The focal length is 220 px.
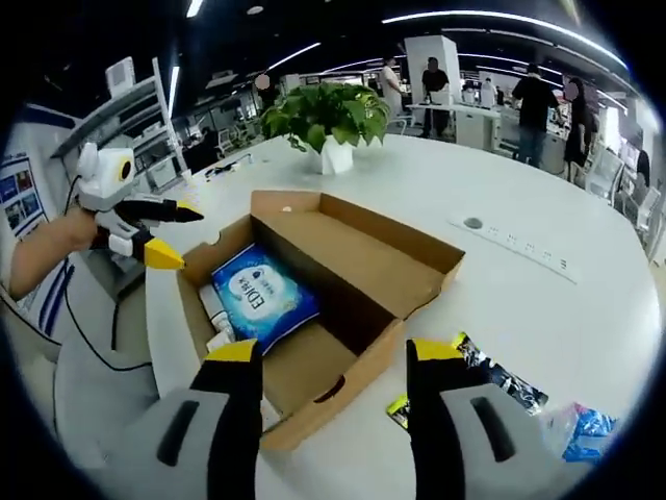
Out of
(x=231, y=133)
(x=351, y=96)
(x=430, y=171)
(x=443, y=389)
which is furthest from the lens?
(x=231, y=133)

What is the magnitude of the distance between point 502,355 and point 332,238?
0.278 m

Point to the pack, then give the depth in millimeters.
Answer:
[260,295], 279 millimeters

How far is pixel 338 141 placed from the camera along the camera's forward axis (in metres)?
0.522

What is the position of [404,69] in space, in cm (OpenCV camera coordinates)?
(169.1, -421.1, 374.8)

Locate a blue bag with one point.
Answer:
(588, 429)

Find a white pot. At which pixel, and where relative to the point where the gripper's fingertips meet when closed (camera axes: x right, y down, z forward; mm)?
(333,156), offset (-10, -324, 493)

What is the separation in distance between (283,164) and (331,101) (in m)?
0.440

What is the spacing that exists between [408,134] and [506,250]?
281.6 centimetres

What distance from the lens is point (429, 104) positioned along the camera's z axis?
259.4 centimetres

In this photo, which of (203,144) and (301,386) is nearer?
(301,386)

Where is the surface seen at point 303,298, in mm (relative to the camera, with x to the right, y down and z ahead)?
(-36, 63, 260)

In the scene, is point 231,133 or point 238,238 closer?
point 238,238

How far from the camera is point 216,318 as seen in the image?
0.845ft

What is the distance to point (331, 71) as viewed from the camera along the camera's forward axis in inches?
186.04

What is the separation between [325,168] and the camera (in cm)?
64.7

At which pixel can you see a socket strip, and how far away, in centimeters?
(510, 242), 30.1 centimeters

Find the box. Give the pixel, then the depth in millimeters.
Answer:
(343, 359), 220 millimeters

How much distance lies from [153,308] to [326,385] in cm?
38.6

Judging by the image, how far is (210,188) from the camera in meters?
0.875

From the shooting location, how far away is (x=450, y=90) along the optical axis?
3364 millimetres

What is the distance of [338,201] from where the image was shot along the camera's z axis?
40.1cm
